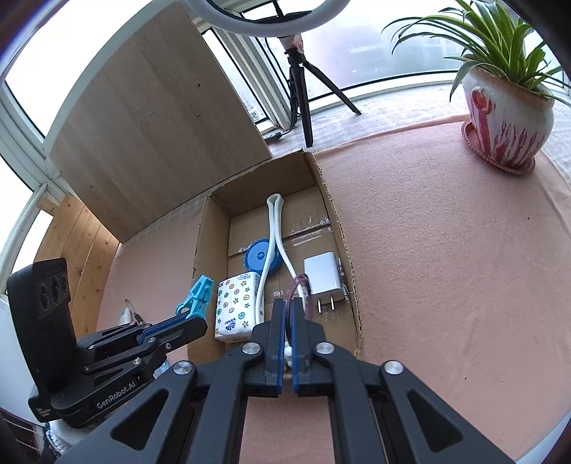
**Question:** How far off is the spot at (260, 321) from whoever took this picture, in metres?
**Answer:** 0.209

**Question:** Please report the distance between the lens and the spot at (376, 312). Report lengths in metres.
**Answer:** 0.200

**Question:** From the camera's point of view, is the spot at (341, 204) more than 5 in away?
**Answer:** Yes.

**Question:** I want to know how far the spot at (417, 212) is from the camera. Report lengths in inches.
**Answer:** 9.1

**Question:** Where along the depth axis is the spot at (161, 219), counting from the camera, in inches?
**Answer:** 19.6

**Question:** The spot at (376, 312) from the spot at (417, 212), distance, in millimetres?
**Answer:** 132

